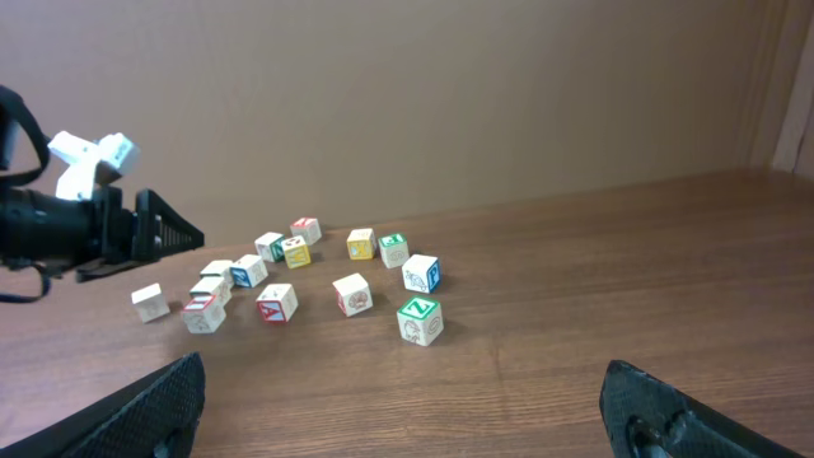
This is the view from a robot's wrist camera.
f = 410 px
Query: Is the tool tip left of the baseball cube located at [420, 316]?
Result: Yes.
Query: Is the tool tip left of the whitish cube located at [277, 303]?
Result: No.
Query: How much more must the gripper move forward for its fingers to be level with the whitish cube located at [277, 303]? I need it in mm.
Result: 286mm.
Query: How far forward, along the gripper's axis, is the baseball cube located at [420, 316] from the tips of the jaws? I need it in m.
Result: 0.231m.
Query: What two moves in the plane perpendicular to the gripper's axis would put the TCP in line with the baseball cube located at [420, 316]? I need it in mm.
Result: Right by 14mm, then down by 153mm.
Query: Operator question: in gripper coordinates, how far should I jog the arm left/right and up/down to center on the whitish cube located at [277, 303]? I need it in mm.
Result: Left by 133mm, then down by 179mm.
